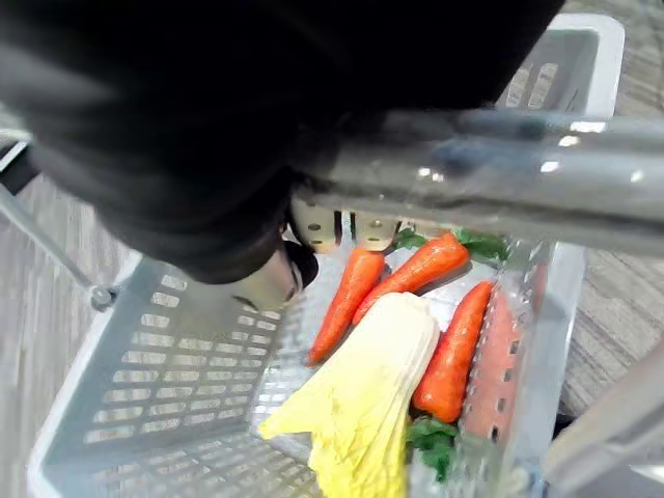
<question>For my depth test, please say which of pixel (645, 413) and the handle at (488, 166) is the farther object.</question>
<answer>Pixel (645, 413)</answer>
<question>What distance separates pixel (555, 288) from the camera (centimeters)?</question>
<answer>About 12.4 centimeters</answer>
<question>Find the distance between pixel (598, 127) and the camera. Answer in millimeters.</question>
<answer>About 46 millimeters</answer>
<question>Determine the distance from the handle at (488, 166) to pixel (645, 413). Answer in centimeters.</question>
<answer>About 8.0 centimeters</answer>
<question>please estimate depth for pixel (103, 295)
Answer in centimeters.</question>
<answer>About 22.6 centimeters</answer>
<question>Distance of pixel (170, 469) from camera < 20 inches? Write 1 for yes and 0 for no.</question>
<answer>1</answer>
